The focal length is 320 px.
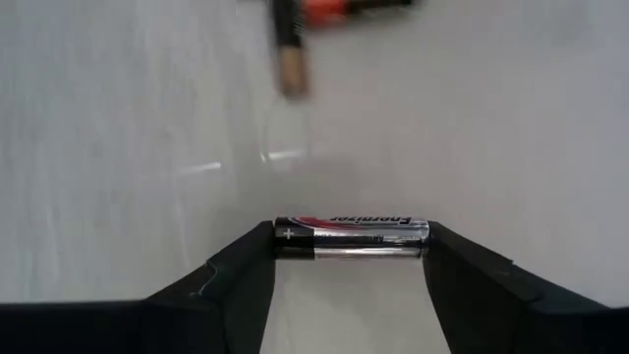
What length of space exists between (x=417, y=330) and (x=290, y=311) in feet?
0.18

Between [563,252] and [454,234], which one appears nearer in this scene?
[454,234]

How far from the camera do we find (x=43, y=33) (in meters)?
0.14

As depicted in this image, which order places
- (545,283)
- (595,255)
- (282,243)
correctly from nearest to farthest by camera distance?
1. (545,283)
2. (282,243)
3. (595,255)

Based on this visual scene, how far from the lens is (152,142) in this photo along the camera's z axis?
0.468 feet

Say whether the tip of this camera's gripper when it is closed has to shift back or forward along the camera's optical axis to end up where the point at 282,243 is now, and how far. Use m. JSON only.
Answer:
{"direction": "back", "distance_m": 0.018}

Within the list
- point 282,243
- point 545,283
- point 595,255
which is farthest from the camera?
point 595,255

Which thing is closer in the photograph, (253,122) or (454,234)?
(454,234)

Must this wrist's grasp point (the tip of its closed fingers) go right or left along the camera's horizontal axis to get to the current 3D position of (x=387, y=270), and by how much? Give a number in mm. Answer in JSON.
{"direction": "right", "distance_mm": 20}

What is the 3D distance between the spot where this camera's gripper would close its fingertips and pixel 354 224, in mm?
17

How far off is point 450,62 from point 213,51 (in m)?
0.10

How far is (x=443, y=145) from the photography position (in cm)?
14.0

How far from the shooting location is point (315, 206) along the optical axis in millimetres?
141

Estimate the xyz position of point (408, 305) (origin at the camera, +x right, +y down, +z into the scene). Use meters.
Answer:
(0.040, 0.056, 0.139)

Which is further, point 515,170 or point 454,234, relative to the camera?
point 515,170

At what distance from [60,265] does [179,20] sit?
0.12 m

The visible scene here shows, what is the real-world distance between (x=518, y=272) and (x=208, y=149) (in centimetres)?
12.2

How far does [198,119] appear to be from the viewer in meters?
0.14

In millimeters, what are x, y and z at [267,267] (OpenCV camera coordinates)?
(-13, 25, 88)

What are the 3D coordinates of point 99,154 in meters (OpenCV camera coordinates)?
(-0.098, -0.010, 0.143)

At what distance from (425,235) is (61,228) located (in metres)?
0.15

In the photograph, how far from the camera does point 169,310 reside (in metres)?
0.04

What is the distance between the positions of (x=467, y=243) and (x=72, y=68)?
176mm

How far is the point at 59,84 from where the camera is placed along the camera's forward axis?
0.14m

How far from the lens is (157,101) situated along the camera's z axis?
0.469ft

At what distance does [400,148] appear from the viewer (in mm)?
141

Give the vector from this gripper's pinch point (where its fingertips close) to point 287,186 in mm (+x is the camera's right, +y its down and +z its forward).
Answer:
(-24, -15, 32)
